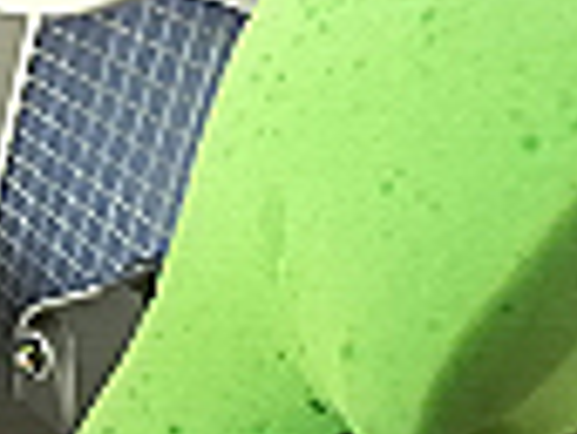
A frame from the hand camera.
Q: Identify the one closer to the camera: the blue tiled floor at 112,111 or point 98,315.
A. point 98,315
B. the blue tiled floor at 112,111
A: A. point 98,315
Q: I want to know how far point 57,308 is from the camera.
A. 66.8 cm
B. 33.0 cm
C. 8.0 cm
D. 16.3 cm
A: A. 66.8 cm
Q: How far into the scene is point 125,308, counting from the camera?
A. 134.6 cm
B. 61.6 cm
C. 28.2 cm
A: B. 61.6 cm
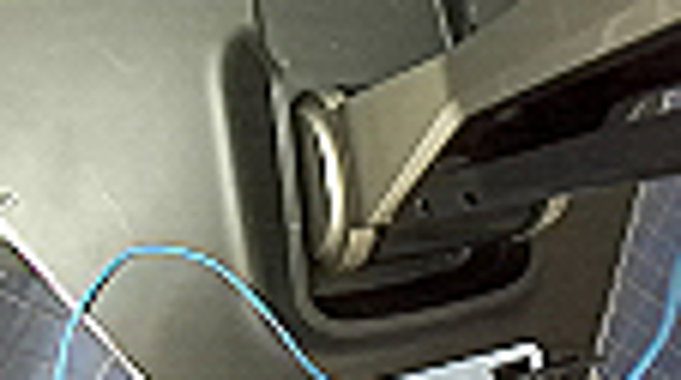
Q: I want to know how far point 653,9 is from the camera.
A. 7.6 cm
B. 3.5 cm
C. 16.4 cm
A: C. 16.4 cm
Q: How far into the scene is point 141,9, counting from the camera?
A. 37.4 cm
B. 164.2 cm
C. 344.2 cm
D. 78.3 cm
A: A. 37.4 cm
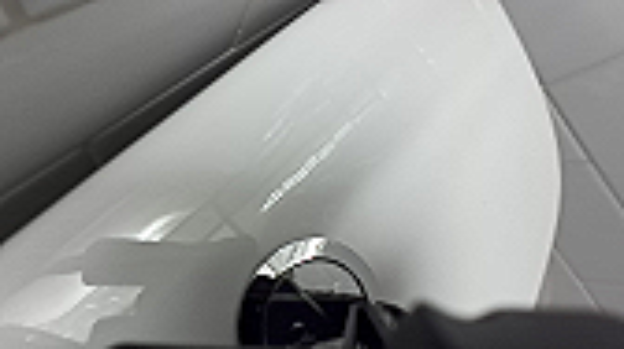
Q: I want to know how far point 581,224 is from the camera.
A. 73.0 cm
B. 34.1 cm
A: B. 34.1 cm
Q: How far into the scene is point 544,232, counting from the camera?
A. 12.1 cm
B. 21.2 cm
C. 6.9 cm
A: B. 21.2 cm
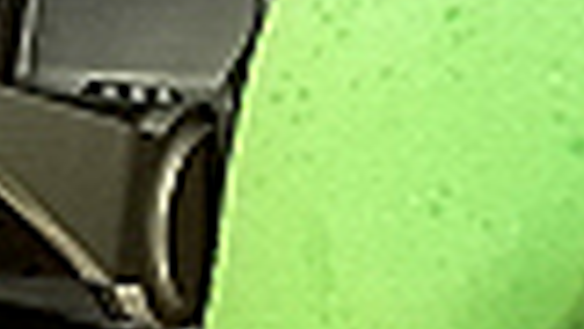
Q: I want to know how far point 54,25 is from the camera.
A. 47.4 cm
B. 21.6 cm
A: A. 47.4 cm
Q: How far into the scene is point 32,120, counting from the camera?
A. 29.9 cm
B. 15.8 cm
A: A. 29.9 cm
